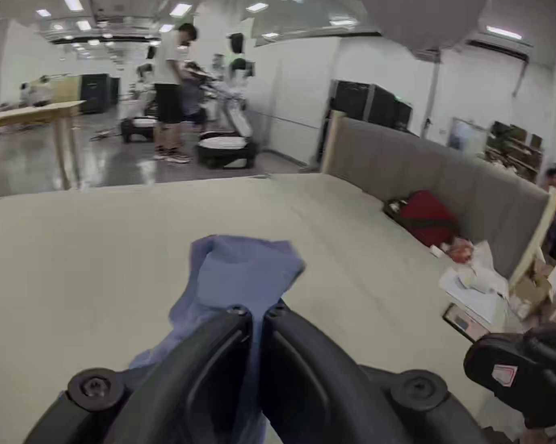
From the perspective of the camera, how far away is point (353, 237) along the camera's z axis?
73.1 cm

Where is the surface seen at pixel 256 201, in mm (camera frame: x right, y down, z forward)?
(-80, -75, 853)

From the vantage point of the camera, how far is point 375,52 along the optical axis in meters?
5.339

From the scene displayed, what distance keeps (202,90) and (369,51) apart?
241.89 inches

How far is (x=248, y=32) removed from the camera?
257.9 cm

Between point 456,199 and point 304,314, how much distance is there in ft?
2.519

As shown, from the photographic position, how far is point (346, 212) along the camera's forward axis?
0.891 meters

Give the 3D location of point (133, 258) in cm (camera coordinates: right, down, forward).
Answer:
(-33.0, 9.4, 45.7)

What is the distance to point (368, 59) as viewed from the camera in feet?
18.386

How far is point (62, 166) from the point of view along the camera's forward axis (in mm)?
1063

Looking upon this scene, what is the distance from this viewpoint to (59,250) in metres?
0.392

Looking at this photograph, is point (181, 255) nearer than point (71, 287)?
No

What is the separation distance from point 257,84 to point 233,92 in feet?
5.367

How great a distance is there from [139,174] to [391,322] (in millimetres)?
2336

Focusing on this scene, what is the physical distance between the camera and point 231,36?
1849 millimetres

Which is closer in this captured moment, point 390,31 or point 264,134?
point 390,31

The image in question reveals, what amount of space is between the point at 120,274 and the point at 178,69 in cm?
229.2

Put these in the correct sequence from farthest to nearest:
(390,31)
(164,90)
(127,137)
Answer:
(127,137)
(164,90)
(390,31)

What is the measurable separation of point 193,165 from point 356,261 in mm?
2254

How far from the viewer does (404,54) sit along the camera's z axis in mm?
4764

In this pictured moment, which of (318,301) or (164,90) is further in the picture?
(164,90)

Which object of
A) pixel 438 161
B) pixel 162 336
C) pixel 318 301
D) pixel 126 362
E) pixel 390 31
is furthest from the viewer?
pixel 390 31

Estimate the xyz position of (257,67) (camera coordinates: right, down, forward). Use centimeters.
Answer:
(-29.7, -254.8, 321.2)
